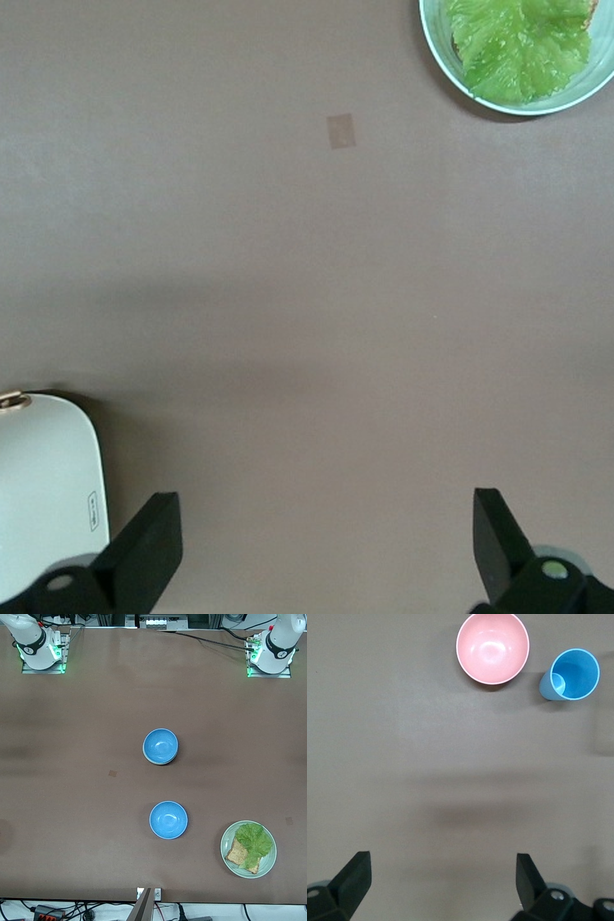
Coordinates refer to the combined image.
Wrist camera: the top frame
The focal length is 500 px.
[INFO] Euclidean distance to the white appliance at 17,493 from fingertips: 14.7 inches
